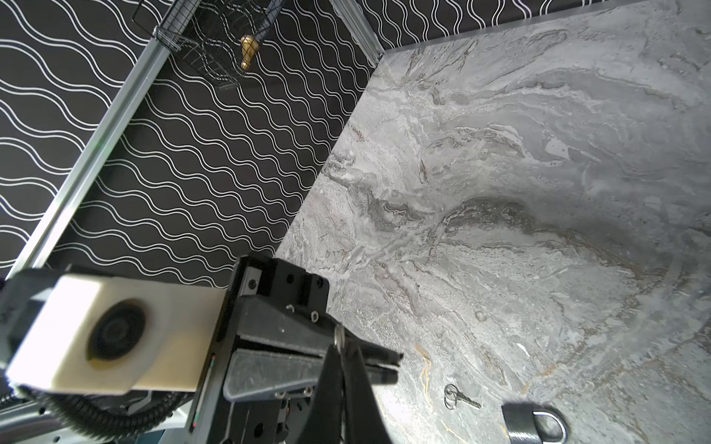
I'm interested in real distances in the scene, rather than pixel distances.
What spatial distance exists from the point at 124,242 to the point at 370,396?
61.3 centimetres

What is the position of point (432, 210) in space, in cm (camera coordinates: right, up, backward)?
(14.8, 0.8, -41.4)

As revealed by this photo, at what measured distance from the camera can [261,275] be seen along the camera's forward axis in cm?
16.8

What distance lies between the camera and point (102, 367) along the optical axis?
0.277 feet

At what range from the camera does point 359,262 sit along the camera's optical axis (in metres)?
0.470

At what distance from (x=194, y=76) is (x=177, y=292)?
518 millimetres

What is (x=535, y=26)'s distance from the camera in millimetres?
422

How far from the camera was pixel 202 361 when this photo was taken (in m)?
0.140

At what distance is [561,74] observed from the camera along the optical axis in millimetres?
366

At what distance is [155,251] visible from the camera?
530 mm

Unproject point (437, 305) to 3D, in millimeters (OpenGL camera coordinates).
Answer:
(134, -119, -354)

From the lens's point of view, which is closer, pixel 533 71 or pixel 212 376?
pixel 212 376

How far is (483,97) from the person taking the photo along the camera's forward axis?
1.422 ft

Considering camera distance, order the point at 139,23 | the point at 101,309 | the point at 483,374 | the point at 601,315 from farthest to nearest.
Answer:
the point at 139,23 > the point at 483,374 > the point at 601,315 > the point at 101,309

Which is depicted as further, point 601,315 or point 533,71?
point 533,71

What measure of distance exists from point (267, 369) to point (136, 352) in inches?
2.07

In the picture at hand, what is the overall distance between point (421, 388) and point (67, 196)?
611 millimetres
